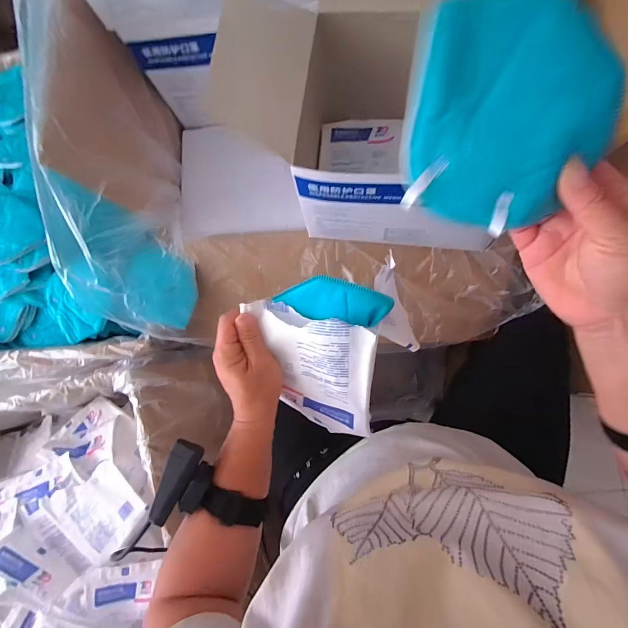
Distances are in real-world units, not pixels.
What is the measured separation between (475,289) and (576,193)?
36.2 centimetres

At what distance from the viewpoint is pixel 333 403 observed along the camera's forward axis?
13.23 inches

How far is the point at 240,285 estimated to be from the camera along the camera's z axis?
57.6 cm

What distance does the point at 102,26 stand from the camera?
0.431 metres

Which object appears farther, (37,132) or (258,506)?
(37,132)

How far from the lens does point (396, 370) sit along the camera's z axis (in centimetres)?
97.7

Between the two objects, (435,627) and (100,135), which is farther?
(100,135)

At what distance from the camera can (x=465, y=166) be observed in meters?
0.202

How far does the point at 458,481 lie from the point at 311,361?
173 millimetres

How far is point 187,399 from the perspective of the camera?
0.532 metres

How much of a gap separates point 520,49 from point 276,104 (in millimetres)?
269

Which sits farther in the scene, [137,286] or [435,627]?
[137,286]

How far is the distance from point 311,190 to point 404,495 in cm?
32.2

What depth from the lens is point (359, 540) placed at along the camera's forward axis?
0.761 ft

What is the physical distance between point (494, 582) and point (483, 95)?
280 millimetres

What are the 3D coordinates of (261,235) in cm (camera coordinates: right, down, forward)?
(-8.3, -12.0, 53.5)

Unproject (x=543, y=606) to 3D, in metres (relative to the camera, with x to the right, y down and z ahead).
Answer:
(0.136, 0.174, 0.195)

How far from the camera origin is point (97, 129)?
41.7 cm

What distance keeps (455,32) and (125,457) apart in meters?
0.651

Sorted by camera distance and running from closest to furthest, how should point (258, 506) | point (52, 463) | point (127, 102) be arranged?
point (258, 506), point (127, 102), point (52, 463)

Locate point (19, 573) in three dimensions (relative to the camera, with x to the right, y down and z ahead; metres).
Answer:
(-0.430, 0.379, 0.481)

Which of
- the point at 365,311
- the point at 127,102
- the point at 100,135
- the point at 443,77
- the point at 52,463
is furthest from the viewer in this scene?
the point at 52,463

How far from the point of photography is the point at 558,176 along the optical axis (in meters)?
0.202
